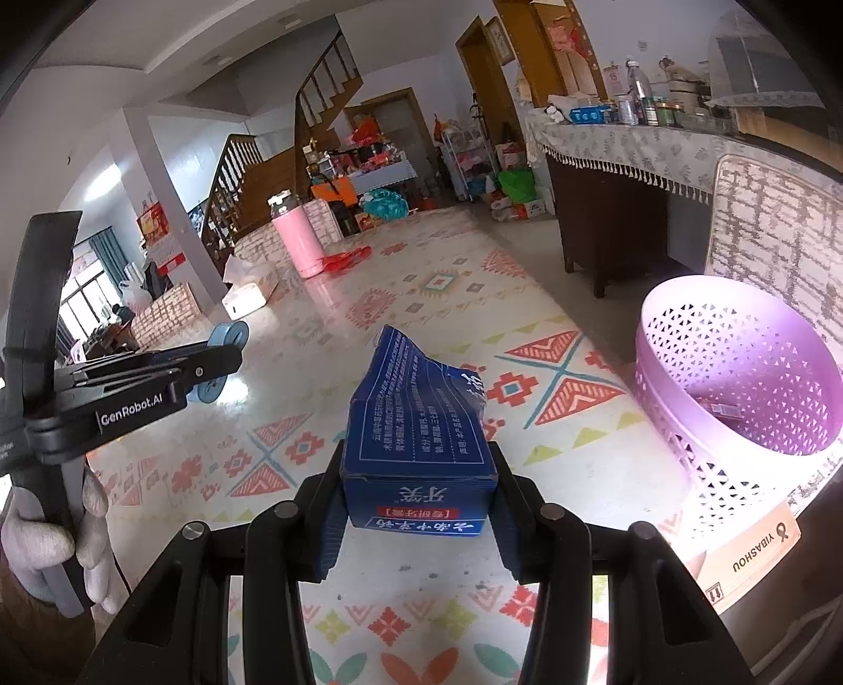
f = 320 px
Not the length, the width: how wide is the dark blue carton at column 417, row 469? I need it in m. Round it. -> ~0.04 m
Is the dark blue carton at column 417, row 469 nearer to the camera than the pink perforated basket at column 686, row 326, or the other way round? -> the dark blue carton
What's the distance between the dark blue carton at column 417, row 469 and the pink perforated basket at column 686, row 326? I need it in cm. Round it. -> ~32 cm
